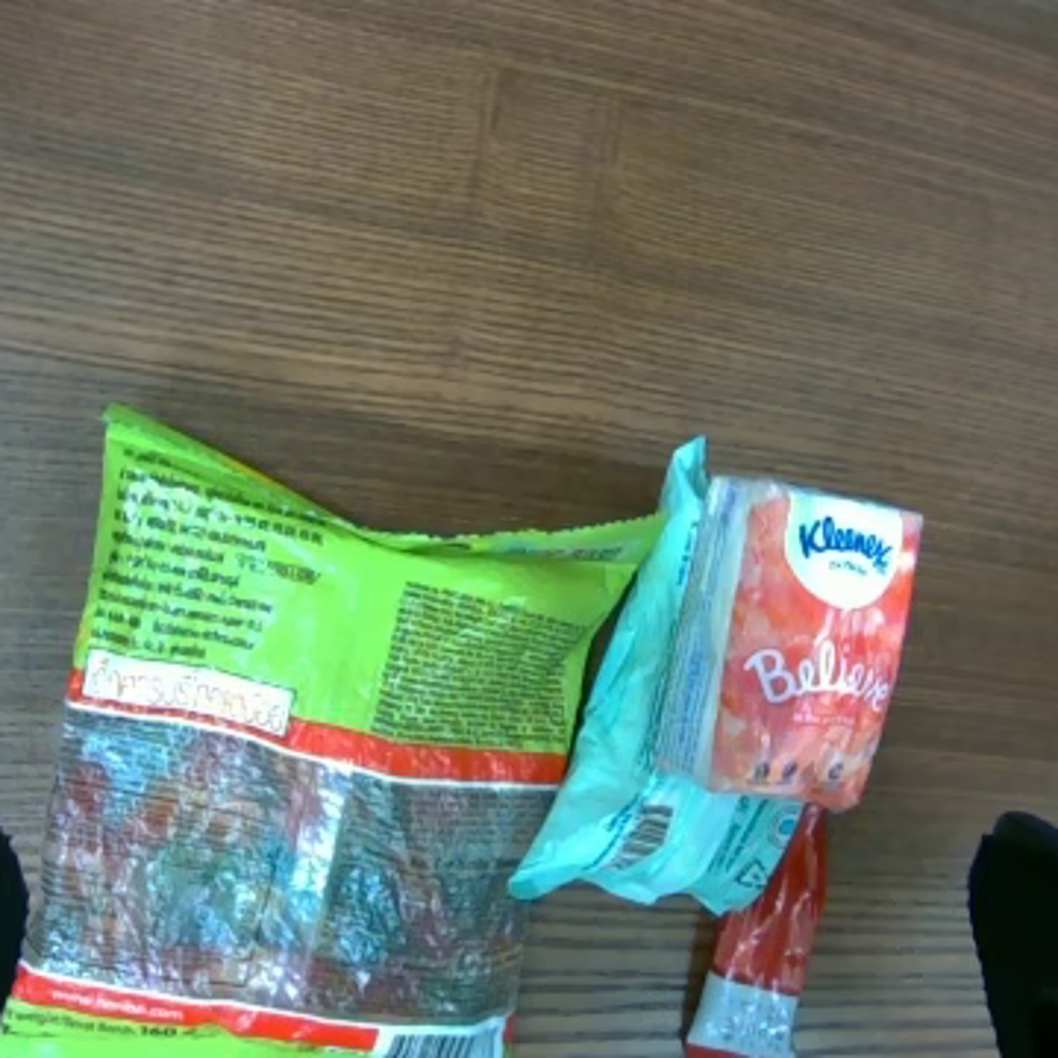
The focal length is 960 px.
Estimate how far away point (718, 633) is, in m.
0.22
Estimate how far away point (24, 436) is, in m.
0.24
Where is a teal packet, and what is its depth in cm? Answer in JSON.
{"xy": [648, 836], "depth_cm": 24.7}
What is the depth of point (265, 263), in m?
0.25
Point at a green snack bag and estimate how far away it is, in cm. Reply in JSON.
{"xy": [327, 674], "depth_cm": 23.0}
